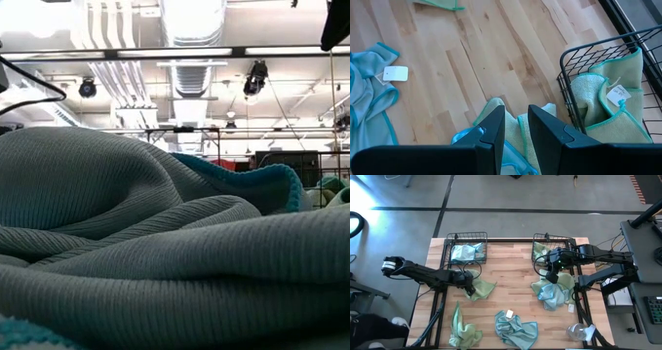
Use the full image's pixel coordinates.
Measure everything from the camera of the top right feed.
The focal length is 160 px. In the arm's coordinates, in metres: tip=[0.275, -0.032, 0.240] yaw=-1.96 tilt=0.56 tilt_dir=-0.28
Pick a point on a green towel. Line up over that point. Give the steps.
Green towel: at (603, 105)
Where the gripper would land: (518, 117)
Gap right in the picture: about 0.155 m
Gap up in the picture: about 0.021 m
Picture right, in the arm's axes = (cos(yaw), sin(yaw)) = (cos(-1.96), sin(-1.96)) = (-0.379, -0.925)
Picture up, in the arm's axes = (-sin(yaw), cos(yaw)) = (0.925, -0.379)
Move = gap right * picture right + gap up * picture up = 0.155 * (-0.379, -0.925) + 0.021 * (0.925, -0.379) = (-0.039, -0.151) m
New position = tip + move = (0.275, -0.032) + (-0.039, -0.151) = (0.236, -0.183) m
Distance to move = sqrt((-0.039)^2 + (-0.151)^2) = 0.156 m
Lined up before moving (within 0.02 m)? 0.156 >= 0.02, so no
